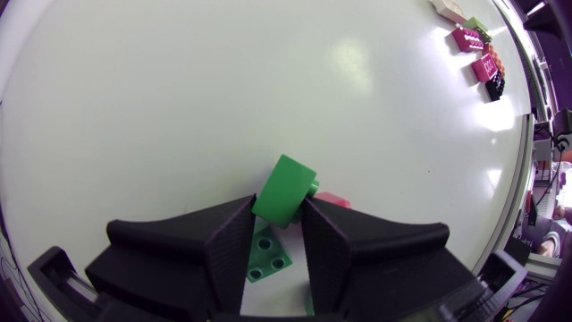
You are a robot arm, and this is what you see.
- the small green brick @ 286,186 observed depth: 9.6 cm
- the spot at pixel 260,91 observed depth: 13.7 cm
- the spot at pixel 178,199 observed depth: 12.7 cm
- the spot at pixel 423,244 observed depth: 4.3 cm
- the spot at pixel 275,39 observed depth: 14.1 cm
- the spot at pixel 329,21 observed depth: 14.7 cm
